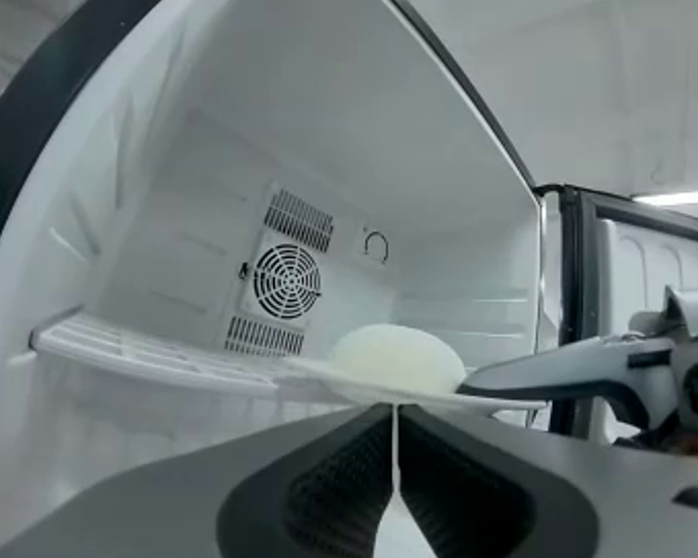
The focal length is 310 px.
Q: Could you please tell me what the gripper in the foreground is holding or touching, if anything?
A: The gripper's dark fingertips appear to be pinching the edge of a thin white plate with a pale, rounded item on it.
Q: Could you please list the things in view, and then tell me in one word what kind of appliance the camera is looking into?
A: Refrigerator
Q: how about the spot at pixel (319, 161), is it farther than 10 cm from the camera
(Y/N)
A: Y.
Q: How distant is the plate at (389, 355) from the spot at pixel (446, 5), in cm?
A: It comes to 279.1 cm.
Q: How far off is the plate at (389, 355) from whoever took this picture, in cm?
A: Roughly 18.5 cm.
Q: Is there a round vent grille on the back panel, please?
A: Yes, there is.
